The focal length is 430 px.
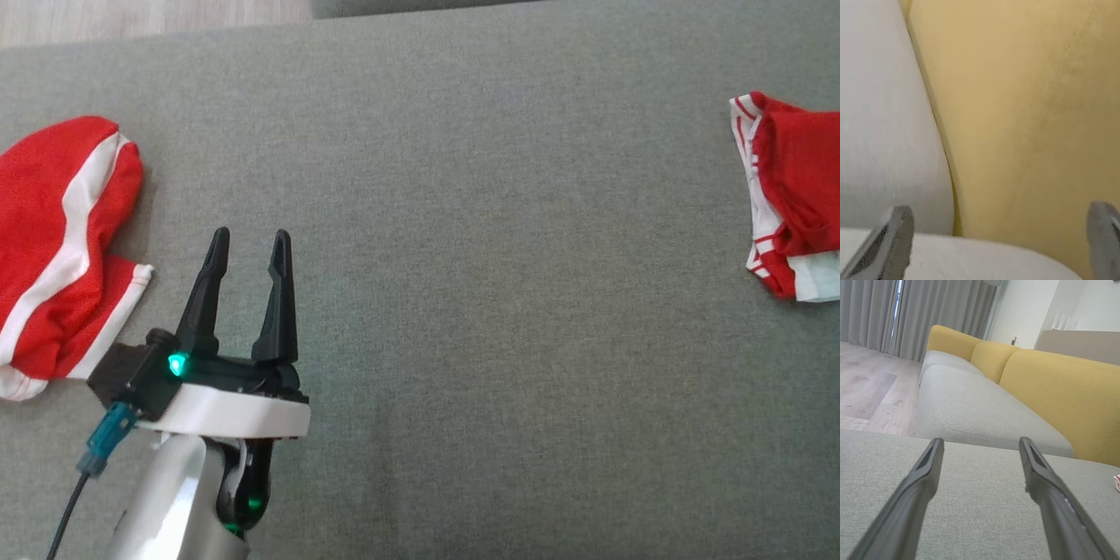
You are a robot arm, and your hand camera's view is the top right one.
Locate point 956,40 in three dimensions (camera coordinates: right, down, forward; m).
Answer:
(-0.038, -0.163, 0.735)

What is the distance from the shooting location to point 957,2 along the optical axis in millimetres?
776

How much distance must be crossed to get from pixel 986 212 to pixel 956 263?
15.9 centimetres

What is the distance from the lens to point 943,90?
745 millimetres

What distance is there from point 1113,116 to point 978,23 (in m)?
0.28

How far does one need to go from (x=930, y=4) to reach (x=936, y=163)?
0.59 metres

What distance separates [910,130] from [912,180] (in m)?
0.09

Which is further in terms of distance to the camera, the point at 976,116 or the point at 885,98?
the point at 885,98

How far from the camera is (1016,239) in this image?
0.51 metres

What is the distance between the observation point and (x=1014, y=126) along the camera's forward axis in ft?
1.55

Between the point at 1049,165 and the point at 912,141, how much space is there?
194 millimetres

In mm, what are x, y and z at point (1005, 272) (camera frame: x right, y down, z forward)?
(23, 119, 375)

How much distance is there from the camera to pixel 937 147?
597 millimetres

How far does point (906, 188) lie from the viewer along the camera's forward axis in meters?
0.50

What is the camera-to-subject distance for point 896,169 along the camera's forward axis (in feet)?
1.67

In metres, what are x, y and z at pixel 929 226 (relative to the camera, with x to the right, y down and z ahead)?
(-0.061, 0.105, 0.514)

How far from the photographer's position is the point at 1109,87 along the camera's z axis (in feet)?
1.38

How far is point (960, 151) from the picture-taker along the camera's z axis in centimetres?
58.8

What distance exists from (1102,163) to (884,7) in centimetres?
80.8
